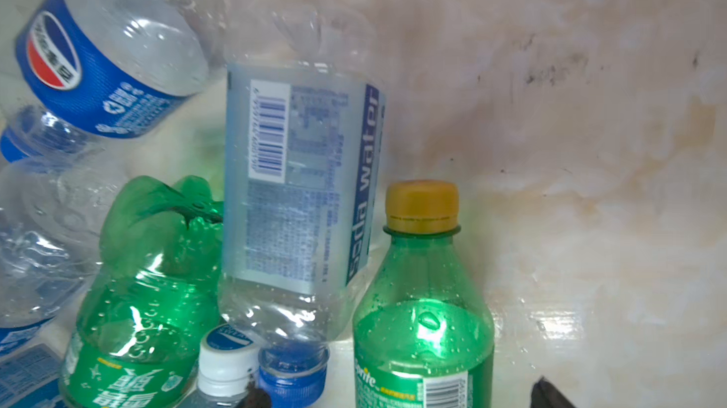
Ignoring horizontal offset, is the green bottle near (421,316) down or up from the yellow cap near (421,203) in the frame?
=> down
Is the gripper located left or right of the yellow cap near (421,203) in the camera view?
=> left
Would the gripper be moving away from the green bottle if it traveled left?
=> yes
